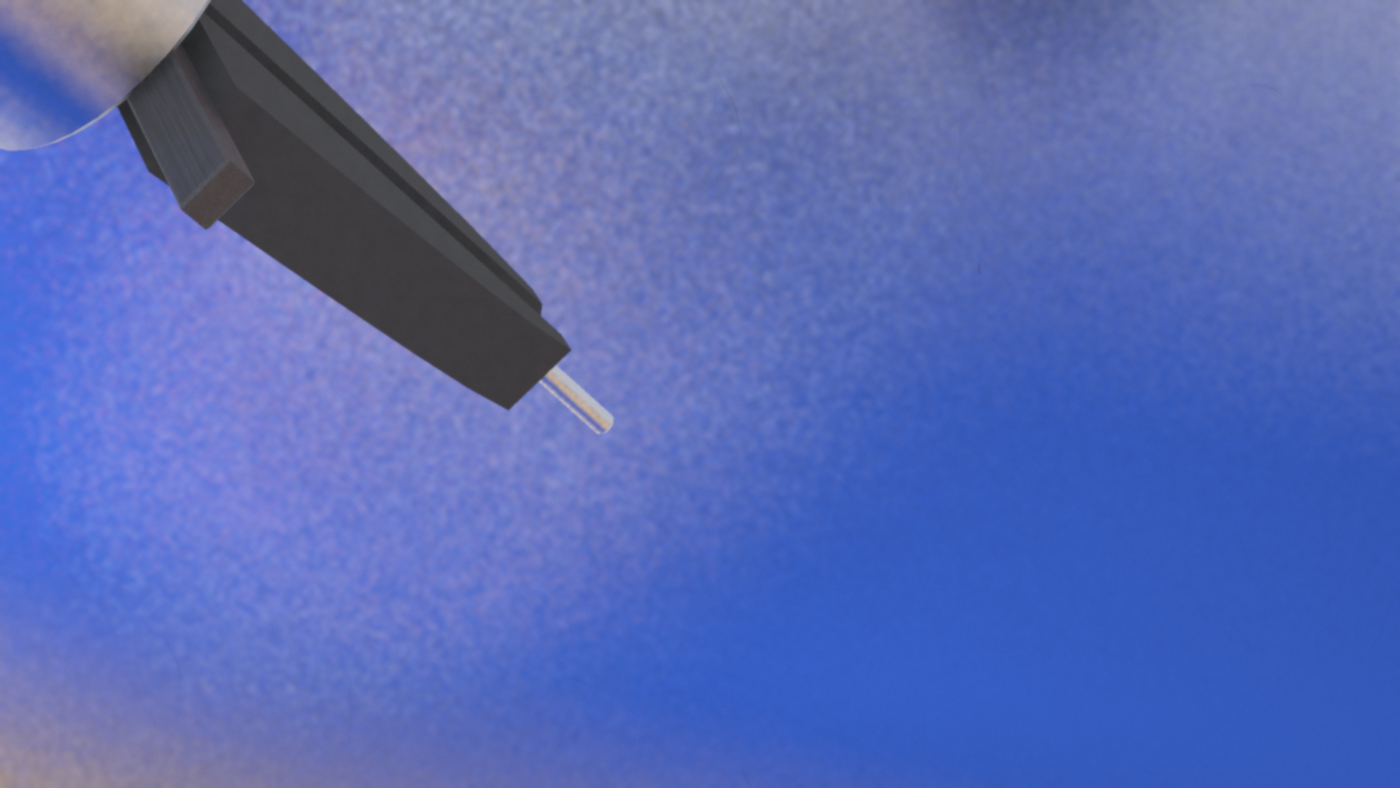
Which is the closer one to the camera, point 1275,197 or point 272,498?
point 1275,197

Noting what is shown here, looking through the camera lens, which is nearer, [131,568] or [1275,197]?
[1275,197]

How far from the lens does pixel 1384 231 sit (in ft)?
2.174

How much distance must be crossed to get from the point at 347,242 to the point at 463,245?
0.165ft

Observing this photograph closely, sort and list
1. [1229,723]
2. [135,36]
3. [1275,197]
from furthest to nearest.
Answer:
1. [1229,723]
2. [1275,197]
3. [135,36]

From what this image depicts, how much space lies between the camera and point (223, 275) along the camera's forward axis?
0.803 m

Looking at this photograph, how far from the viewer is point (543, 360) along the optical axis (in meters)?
0.605

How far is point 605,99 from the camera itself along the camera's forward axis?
737mm

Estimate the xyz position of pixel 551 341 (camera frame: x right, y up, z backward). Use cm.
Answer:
(-2.4, 0.9, -60.2)

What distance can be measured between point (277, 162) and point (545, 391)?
0.230 meters

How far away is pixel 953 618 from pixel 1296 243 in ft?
0.376

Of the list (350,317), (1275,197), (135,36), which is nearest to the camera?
(135,36)

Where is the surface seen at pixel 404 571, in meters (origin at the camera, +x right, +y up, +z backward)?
(-0.065, -0.039, -0.807)

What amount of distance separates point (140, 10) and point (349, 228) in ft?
0.164

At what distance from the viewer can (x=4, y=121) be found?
1.775 feet

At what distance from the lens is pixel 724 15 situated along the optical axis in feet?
2.350

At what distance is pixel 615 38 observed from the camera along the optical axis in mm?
731

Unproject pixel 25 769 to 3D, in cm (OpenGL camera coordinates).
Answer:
(-16.3, -9.1, -88.9)

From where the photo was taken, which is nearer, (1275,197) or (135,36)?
(135,36)

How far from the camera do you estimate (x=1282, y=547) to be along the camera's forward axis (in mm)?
696

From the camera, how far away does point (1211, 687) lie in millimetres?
714

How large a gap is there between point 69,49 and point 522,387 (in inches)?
4.34
